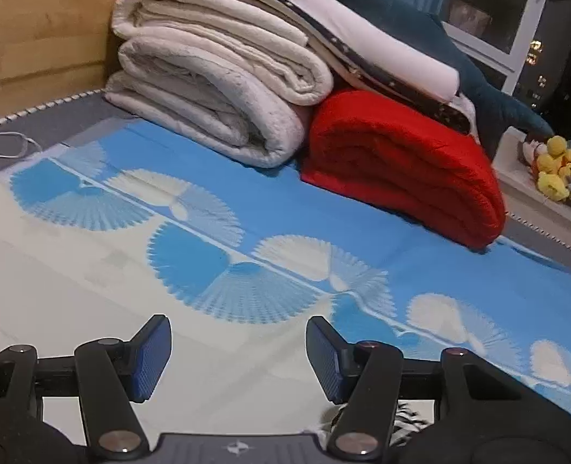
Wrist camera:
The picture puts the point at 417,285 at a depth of 775 mm.
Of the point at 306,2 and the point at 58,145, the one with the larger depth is the point at 306,2.
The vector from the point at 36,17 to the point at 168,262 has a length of 650 mm.
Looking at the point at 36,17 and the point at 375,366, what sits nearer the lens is the point at 375,366.
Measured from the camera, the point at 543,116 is 2014 mm away.
